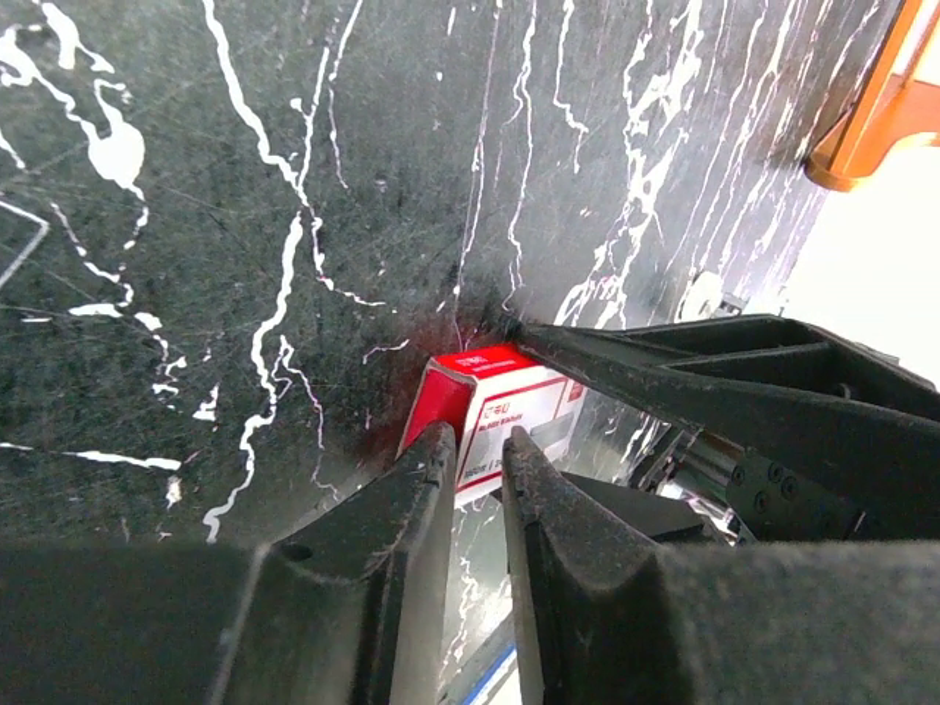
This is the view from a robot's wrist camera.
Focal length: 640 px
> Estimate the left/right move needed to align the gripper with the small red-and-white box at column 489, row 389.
Right 3 mm
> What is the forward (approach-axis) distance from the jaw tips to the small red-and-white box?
8 mm
